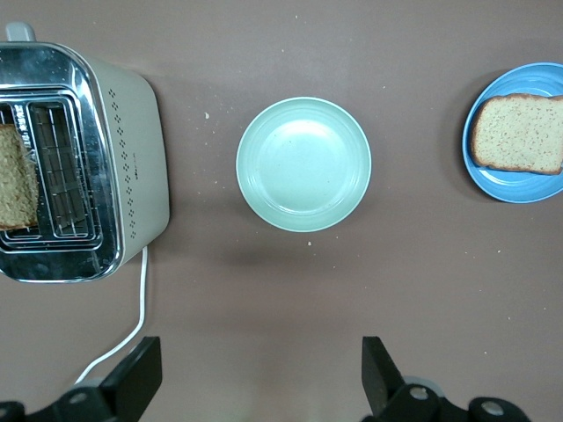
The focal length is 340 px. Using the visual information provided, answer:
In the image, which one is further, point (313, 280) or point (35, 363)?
point (35, 363)

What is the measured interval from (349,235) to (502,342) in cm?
34.6

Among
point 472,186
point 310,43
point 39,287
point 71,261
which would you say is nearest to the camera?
point 71,261

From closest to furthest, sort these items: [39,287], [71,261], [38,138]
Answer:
1. [38,138]
2. [71,261]
3. [39,287]

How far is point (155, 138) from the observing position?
0.47 meters

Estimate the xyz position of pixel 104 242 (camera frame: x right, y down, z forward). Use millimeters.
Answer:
(-195, 30, 367)

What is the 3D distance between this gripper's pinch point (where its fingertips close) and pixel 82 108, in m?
0.30

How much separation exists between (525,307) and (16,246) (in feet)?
2.46

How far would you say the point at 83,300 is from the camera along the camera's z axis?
58.3cm

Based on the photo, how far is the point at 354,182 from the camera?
1.697 feet

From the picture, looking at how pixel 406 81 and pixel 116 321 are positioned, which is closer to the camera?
pixel 406 81

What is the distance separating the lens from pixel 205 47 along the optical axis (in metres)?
0.48

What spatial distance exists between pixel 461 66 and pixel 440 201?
0.660ft

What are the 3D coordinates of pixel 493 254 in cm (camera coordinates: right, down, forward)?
(34.7, 6.6, 56.0)

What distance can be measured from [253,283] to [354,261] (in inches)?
6.80

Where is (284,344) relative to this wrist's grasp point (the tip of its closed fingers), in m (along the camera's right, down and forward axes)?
(0.010, 0.167, 0.438)

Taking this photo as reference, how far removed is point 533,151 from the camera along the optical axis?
19.53 inches

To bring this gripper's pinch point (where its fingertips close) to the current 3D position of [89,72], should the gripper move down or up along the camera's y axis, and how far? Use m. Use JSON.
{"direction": "up", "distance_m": 0.201}

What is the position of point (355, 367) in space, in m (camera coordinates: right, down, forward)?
(0.129, 0.275, 0.613)

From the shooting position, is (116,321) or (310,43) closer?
(310,43)

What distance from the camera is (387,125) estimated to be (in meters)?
0.51

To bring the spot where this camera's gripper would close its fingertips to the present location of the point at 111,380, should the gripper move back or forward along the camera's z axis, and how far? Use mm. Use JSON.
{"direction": "back", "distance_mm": 50}

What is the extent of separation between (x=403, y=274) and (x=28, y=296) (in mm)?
641

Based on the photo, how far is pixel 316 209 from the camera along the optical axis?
0.53 metres

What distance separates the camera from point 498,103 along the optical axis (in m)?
0.48

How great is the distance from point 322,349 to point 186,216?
33.1cm

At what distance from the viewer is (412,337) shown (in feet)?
1.96
